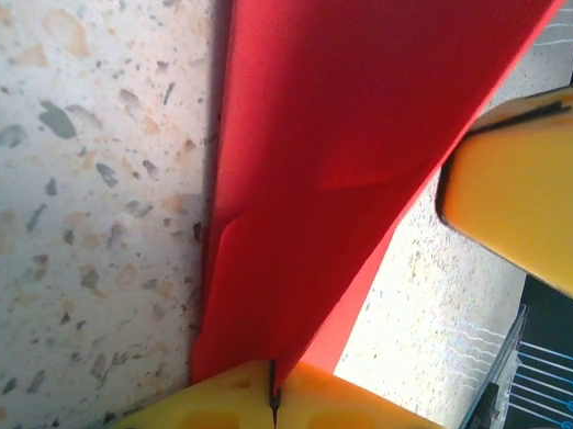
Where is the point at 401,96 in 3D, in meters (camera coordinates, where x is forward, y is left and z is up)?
(0.073, -0.019, 0.020)

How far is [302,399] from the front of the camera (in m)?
0.071

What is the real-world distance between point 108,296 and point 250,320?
30mm

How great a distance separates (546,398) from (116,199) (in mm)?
781

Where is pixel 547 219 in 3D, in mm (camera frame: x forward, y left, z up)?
(65, -39, -1)

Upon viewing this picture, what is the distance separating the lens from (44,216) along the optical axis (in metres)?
0.052

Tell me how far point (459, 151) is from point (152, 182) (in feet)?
0.163

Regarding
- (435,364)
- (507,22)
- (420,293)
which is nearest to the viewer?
(507,22)

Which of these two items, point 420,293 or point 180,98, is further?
point 420,293

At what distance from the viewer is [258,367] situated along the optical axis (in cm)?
8.3

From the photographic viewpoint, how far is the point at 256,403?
70mm

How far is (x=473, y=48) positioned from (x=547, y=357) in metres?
0.721

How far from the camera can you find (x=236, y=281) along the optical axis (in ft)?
0.258

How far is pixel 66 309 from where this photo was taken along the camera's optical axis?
0.185 feet

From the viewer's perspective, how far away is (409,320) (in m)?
0.185

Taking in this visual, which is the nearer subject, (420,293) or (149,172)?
(149,172)

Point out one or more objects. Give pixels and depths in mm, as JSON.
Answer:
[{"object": "sheet", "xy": [336, 119], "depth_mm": 76}]

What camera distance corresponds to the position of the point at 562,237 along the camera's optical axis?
6.4cm
